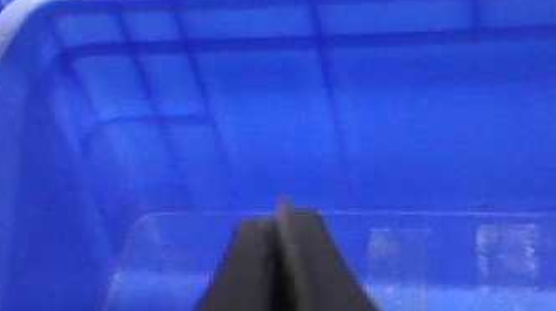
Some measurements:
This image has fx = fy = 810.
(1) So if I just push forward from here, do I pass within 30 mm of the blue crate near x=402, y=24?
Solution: nope
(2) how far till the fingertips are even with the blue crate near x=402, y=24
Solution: approx. 0.238 m
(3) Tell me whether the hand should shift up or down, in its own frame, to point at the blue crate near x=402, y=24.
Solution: down
